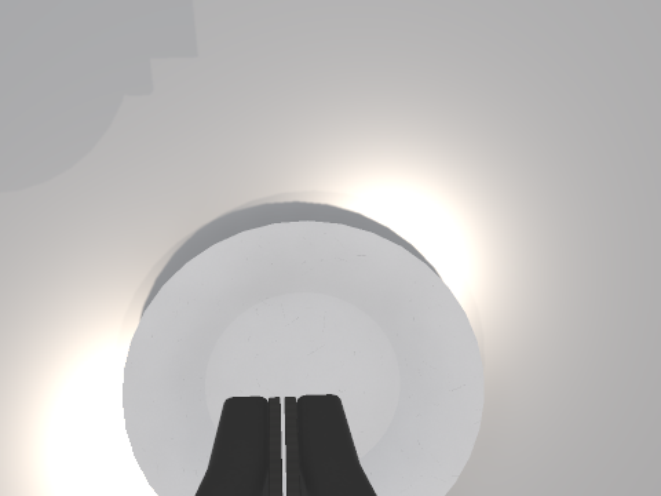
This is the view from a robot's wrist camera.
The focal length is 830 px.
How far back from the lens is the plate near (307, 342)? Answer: 0.36 m
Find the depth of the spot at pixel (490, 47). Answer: 0.34 m
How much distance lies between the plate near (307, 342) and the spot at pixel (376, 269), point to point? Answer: 0.05 m
